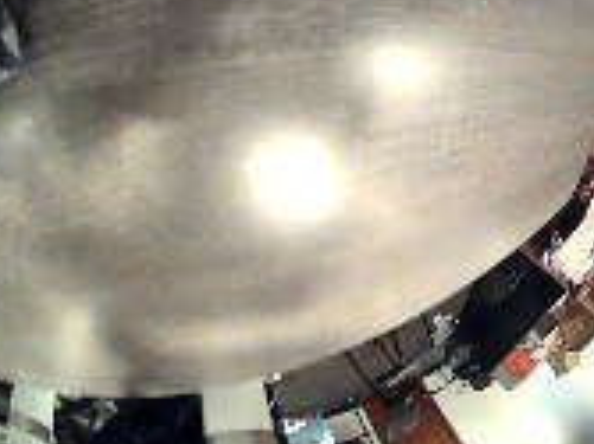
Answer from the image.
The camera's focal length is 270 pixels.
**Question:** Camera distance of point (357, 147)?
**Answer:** 13.5 cm

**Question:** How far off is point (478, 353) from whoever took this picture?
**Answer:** 223.4 cm

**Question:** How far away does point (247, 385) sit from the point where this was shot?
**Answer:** 37.8 cm

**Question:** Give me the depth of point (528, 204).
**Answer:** 23.9 cm

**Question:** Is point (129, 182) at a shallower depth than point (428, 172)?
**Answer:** yes

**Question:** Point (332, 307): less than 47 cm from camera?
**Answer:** yes

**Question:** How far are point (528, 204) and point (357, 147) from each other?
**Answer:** 25.0 cm

